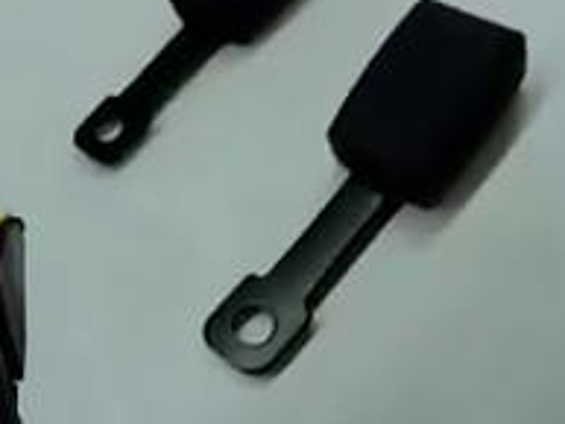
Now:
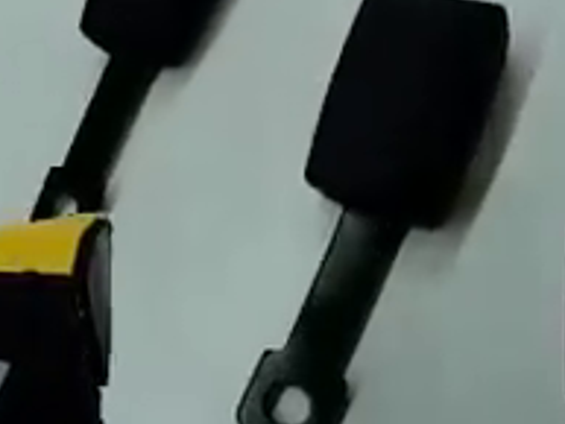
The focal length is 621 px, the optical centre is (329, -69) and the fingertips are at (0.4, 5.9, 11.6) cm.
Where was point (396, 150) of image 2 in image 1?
[407, 135]
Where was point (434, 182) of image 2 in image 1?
[434, 169]
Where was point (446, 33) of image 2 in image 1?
[472, 48]
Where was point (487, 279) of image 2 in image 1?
[461, 259]
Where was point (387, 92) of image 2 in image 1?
[413, 80]
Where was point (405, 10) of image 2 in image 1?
[442, 24]
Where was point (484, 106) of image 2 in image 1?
[494, 115]
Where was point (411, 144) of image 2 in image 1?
[421, 133]
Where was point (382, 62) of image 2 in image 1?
[412, 61]
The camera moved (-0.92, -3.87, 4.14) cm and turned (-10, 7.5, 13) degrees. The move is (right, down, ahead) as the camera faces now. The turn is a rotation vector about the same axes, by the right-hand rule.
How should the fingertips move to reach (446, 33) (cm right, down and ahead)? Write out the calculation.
Match in image 1: (472, 48)
Lens distortion: small
With the camera's turn undone = (472, 48) rotated by (10, -7.5, -13) degrees = (397, -87)
Parallax in y = -87 − 33 = -120 px
Pixels from centre = -87 − (-69) = -18 px
Depth = (focal length × move down − pixels from centre × move ahead) ÷ parallax = (621 × (-3.87) − (-18) × 4.14) ÷ (-120) = (-2403.27 − (-74.52)) ÷ (-120) = -2328.75 ÷ (-120) = 19.4 cm
Right of the camera = (x − centre x) × depth ÷ focal length = (446 − 329) × 19.4 ÷ 621 = 3.7 cm
Down from the camera = (y − centre y) × depth ÷ focal length = (33 − (-69)) × 19.4 ÷ 621 = 3.2 cm
Offset = (right, down, depth) − fingertips = (3.7, 3.2, 19.4) − (0.4, 5.9, 11.6) = (3.3, -2.7, 7.8) cm
Between the fingers? no
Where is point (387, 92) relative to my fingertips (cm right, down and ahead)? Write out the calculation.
Match in image 1: (413, 80)
Lens distortion: small
With the camera's turn undone = (413, 80) rotated by (10, -7.5, -13) degrees = (349, -44)
Parallax in y = -44 − 92 = -136 px
Pixels from centre = -44 − (-69) = 25 px
Depth = (focal length × move down − pixels from centre × move ahead) ÷ parallax = (621 × (-3.87) − 25 × 4.14) ÷ (-136) = (-2403.27 − 103.5) ÷ (-136) = -2506.77 ÷ (-136) = 18.4 cm
Right of the camera ≈ 1.8 cm
Down from the camera ≈ 4.9 cm
Offset = (right, down, depth) − fingertips = (1.8, 4.9, 18.4) − (0.4, 5.9, 11.6) = (1.4, -1.0, 6.8) cm
Between the fingers? no
